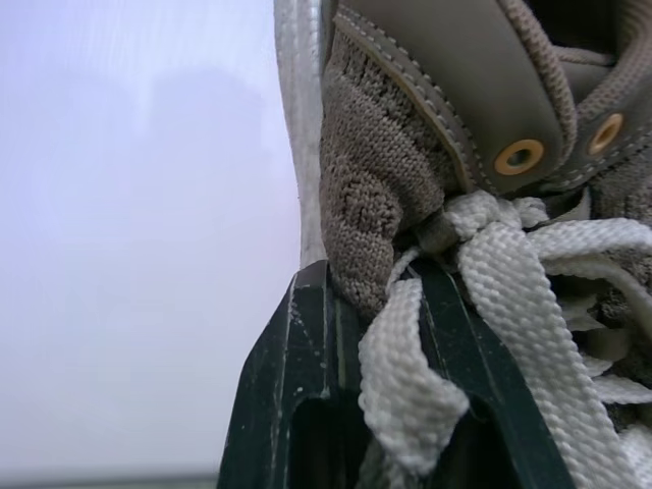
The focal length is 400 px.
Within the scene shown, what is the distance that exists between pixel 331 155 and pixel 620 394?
76mm

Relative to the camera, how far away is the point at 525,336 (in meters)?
0.067

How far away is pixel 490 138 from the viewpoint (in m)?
0.068

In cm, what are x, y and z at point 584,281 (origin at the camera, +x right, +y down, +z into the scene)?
(5.3, 0.8, 8.3)

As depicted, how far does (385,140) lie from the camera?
68mm

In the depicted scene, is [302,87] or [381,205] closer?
[381,205]

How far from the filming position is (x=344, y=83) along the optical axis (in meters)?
0.070

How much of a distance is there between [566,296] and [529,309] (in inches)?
0.99

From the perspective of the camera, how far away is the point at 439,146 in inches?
2.75

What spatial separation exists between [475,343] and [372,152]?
0.035 metres

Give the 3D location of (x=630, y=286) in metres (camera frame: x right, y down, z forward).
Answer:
(0.059, 0.008, 0.078)

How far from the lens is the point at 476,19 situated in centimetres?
6.0

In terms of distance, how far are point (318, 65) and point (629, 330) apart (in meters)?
0.089

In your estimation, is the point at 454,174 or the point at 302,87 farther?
the point at 302,87

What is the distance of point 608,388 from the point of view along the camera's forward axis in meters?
0.083

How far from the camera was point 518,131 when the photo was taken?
0.220 feet

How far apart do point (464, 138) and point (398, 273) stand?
2.6cm

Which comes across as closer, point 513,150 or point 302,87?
point 513,150

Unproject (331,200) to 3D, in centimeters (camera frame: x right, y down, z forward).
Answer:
(0.1, -0.8, 7.3)

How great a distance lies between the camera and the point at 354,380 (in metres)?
0.061
